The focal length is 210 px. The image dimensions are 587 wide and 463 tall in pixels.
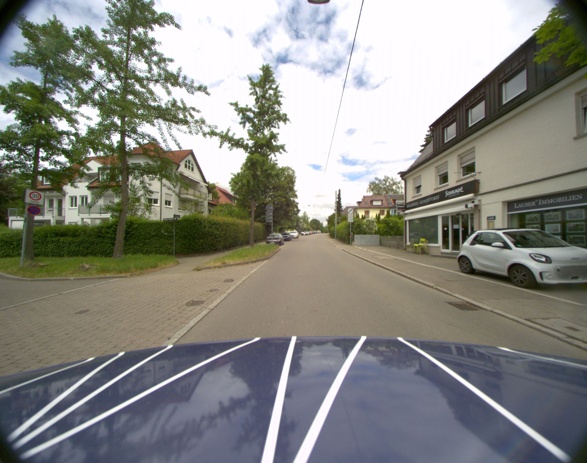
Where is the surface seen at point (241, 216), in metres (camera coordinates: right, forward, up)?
(-7.06, 27.54, 2.33)

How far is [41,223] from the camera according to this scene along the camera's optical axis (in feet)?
82.3

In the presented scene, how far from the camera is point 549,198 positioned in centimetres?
728

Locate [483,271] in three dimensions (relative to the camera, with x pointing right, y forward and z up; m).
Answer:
(5.91, 6.44, -1.19)

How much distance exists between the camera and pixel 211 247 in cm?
1482

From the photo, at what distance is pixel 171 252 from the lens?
1330 cm

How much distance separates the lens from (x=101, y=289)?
6.29m

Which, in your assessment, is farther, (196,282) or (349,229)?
(349,229)

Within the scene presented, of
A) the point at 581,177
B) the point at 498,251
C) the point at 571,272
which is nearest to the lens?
the point at 571,272

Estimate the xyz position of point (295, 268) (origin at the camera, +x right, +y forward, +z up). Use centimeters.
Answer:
(4, 1013, -168)

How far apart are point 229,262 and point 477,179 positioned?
41.9 feet

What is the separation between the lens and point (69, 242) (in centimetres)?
1302

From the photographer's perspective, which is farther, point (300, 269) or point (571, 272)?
point (300, 269)

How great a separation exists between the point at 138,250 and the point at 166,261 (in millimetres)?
4253

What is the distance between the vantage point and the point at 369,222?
2469 centimetres

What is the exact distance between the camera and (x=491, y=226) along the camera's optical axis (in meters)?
9.32

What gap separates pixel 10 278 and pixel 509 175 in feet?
66.5

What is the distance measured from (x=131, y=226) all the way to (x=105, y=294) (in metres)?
8.95

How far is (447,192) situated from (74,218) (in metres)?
34.2

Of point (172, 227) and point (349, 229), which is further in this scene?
point (349, 229)

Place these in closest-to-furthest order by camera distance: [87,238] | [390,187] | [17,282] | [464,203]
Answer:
[17,282], [464,203], [87,238], [390,187]

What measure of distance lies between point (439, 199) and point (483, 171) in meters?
3.03

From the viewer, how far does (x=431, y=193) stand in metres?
13.7
